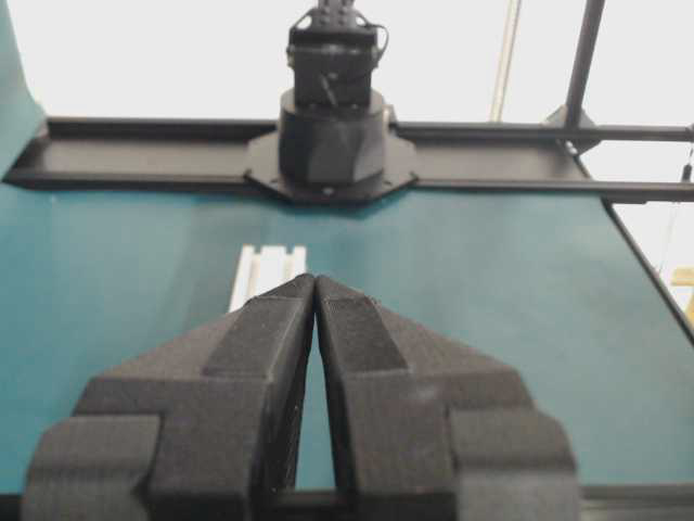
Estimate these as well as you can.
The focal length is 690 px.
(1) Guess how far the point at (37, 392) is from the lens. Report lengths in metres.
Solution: About 0.475 metres.
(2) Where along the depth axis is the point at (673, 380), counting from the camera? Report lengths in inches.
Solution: About 19.8 inches.
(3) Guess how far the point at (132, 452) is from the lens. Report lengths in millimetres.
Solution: About 86 millimetres.
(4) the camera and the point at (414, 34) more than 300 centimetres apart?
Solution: No.
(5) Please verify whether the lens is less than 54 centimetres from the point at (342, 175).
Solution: No.
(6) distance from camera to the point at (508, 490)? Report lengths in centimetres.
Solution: About 7.6 centimetres.
